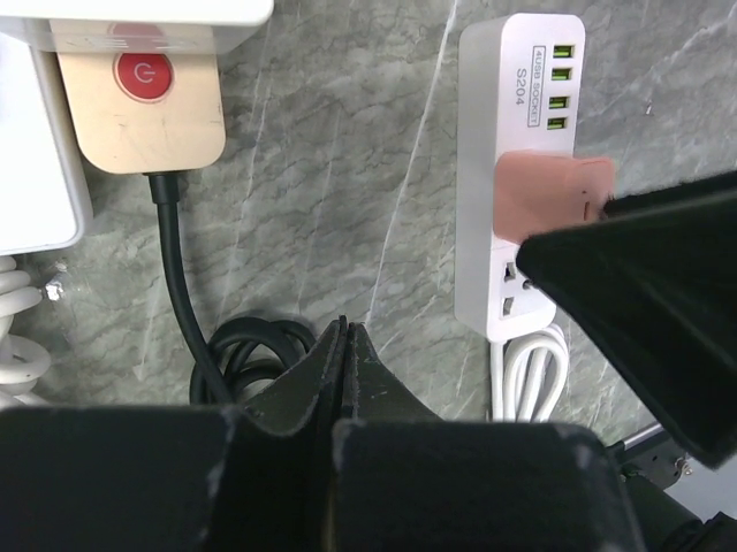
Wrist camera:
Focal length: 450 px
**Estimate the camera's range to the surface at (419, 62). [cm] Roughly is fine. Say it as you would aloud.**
Twenty-one centimetres

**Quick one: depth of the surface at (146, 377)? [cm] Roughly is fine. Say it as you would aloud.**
Twenty centimetres

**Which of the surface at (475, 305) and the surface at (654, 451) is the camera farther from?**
The surface at (654, 451)

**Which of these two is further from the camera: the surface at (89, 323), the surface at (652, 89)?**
The surface at (652, 89)

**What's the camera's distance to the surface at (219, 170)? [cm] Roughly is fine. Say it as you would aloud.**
Nineteen centimetres

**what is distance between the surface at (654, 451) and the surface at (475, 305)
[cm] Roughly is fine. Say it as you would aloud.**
Thirty centimetres

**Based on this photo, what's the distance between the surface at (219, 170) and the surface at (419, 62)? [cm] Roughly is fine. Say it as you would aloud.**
Ten centimetres

